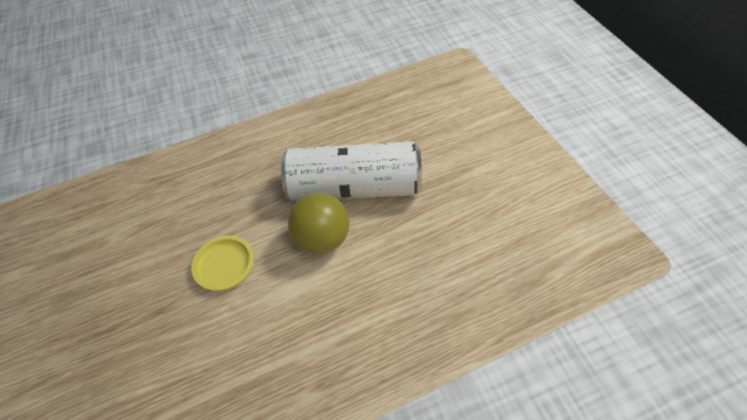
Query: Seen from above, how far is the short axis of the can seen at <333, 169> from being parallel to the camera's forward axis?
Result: 2°
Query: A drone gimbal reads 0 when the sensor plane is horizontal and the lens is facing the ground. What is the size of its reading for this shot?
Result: 36°
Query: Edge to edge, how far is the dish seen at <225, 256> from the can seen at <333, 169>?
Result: 2 inches
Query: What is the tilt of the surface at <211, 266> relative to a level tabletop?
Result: 0°
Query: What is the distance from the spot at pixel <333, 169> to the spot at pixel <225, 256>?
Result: 5 inches
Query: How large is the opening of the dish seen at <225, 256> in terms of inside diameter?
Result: 2 inches
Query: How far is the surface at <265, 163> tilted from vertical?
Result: 90°
